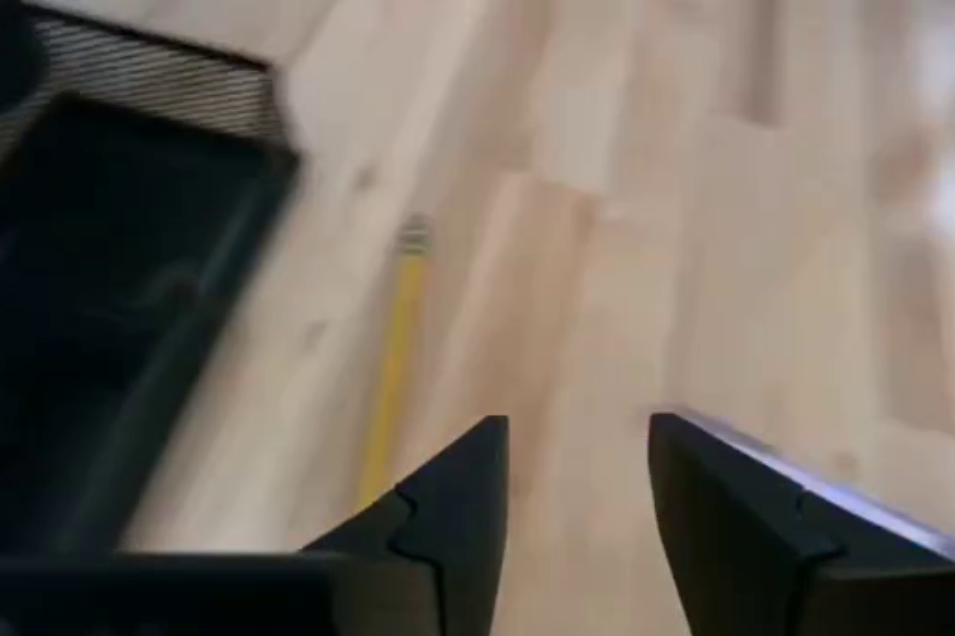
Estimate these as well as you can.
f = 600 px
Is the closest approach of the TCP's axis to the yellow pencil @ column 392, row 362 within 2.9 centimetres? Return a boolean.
False
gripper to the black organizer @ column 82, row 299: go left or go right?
Left.
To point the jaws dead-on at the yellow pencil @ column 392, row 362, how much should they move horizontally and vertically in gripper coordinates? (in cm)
Left: 6.2 centimetres, down: 3.1 centimetres.
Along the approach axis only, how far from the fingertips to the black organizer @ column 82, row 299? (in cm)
10.5 centimetres.
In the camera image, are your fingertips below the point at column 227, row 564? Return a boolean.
False.
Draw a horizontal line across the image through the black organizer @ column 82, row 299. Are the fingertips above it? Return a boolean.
False.
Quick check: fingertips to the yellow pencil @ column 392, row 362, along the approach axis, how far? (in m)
0.114 metres.
